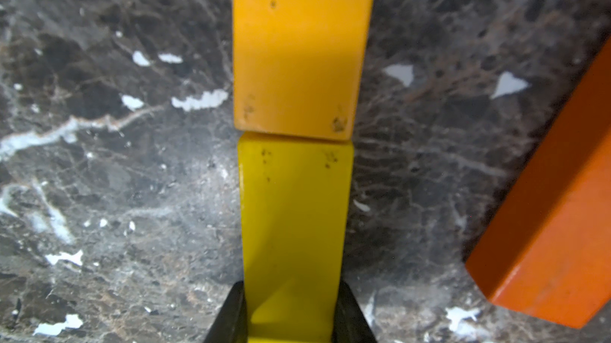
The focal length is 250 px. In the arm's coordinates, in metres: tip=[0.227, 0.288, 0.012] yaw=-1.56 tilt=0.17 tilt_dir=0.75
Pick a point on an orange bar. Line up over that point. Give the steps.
Orange bar: pixel (566, 241)
Where the gripper would land: (290, 289)
Offset right in the image ≈ 0.073 m
Offset up in the image ≈ 0.036 m
Image right, in the arm's axes = (cos(yaw), sin(yaw)) = (cos(-1.56), sin(-1.56)) = (0.011, -1.000)
Image up, in the arm's axes = (-sin(yaw), cos(yaw)) = (1.000, 0.011)
Move = offset right * image right + offset up * image up = 0.073 * (0.011, -1.000) + 0.036 * (1.000, 0.011) = (0.037, -0.073) m
Goal = tip + move = (0.227, 0.288) + (0.037, -0.073) = (0.264, 0.215) m
Length of the move = sqrt(0.037^2 + (-0.073)^2) = 0.082 m
Lined up before moving (within 0.02 m)? 0.082 >= 0.02, so no
